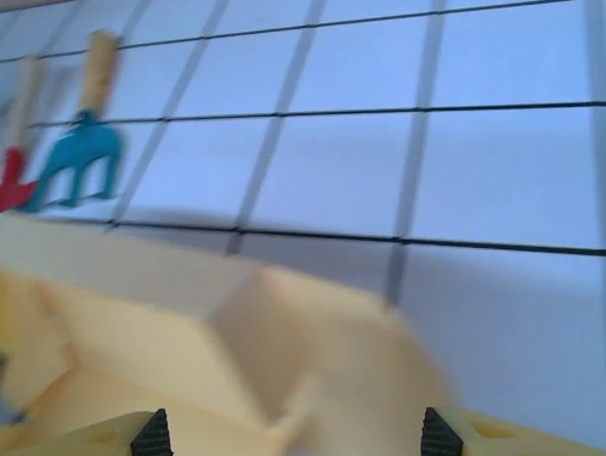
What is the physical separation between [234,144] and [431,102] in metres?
0.137

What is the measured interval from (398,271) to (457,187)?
2.45 inches

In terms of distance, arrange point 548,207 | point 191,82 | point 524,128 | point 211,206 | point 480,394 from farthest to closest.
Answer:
point 191,82
point 211,206
point 524,128
point 548,207
point 480,394

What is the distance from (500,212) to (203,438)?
19.3 cm

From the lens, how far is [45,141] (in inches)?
16.24

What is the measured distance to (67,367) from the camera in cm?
26.5

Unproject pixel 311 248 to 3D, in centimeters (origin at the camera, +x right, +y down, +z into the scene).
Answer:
(0.5, 1.2, 27.9)

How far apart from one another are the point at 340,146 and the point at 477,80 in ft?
0.321

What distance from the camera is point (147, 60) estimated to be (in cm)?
44.1

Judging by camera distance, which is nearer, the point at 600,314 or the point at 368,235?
the point at 600,314

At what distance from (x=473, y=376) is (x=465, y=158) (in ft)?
0.425

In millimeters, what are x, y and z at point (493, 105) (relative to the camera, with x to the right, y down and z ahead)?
(117, -75, 304)

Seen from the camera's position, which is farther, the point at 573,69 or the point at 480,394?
the point at 573,69

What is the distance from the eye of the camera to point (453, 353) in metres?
0.225

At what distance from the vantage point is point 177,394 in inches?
9.26

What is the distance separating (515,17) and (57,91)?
39.6cm

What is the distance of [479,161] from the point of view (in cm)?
28.4

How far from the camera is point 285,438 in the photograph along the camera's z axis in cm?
21.9

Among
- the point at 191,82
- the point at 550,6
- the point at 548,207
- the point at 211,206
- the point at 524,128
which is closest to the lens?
the point at 548,207

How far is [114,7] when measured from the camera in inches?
20.40

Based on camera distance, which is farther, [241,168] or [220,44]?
[220,44]

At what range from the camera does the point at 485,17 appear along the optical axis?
35.1 cm

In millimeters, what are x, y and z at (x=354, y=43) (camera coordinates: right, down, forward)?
(38, -140, 374)
